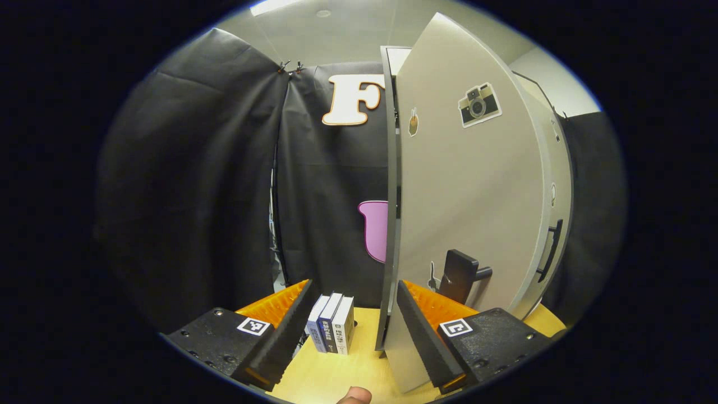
Less than 520 millimetres from the camera: is that where the spot at pixel (368, 266) is? (Y/N)
N.
Nearer to camera: the spot at pixel (314, 184), or the spot at pixel (236, 138)?
The spot at pixel (236, 138).
what is distance of the spot at pixel (321, 174) to the camera
In millimetres, please.
671 millimetres.
In this picture, how far from the camera is the spot at pixel (436, 327)? In millimetres, please.
69 millimetres.
